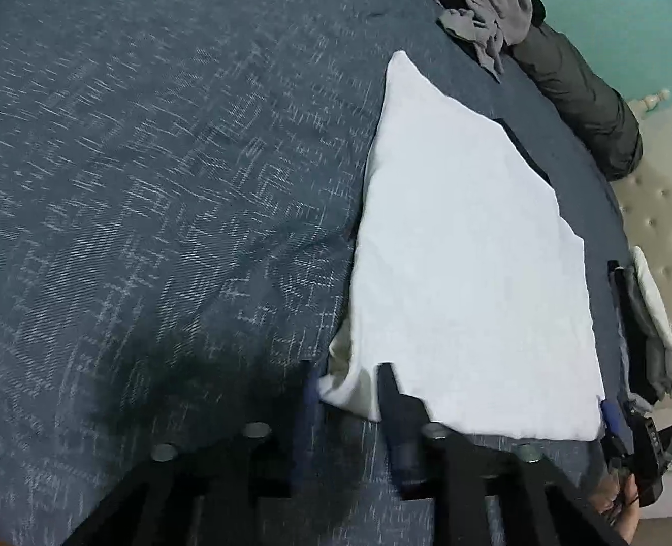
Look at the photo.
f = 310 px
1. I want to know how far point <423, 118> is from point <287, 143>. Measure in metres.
That's roughly 0.152 m.
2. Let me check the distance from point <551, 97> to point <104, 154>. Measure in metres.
I get 1.154 m.
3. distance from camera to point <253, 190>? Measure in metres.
Roughly 0.165 m from the viewpoint.
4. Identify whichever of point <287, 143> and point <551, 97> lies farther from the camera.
Point <551, 97> sits farther back.
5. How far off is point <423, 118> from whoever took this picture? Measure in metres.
Maybe 0.264 m.
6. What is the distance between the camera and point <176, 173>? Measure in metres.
About 0.144 m.
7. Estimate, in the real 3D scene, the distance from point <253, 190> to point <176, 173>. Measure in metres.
Around 0.044 m, point to point.
